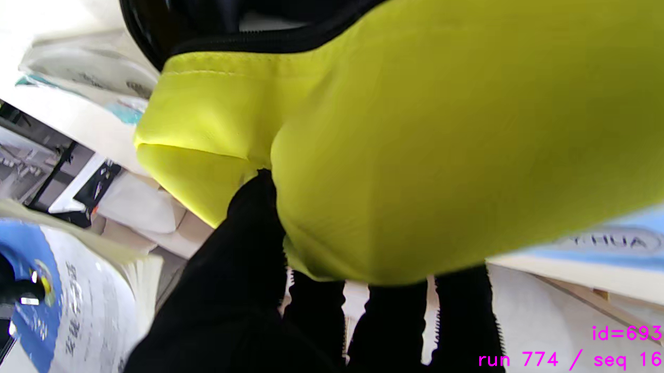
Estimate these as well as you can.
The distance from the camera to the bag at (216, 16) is 7 in.
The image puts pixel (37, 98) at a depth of 23 in.
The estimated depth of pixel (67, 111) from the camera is 24 in.
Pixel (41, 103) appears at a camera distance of 24 in.
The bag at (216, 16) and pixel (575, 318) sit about 25 in from each other.
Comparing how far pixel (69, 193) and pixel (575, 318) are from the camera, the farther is pixel (69, 193).
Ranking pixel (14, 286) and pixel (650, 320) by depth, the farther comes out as pixel (650, 320).
